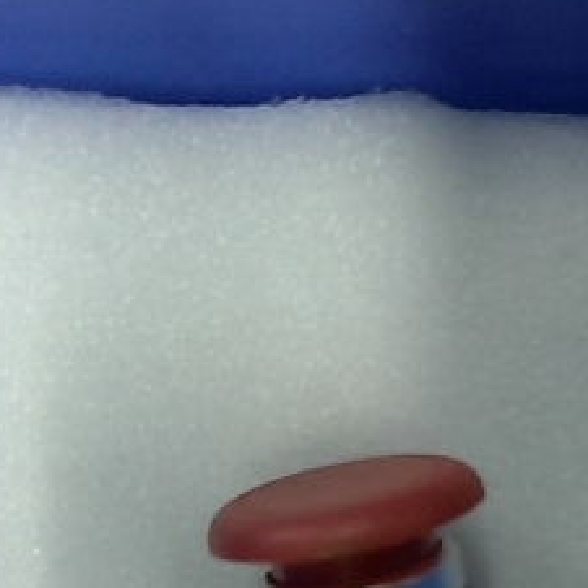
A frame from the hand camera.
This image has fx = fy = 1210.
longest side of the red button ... 36 mm
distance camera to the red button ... 152 mm
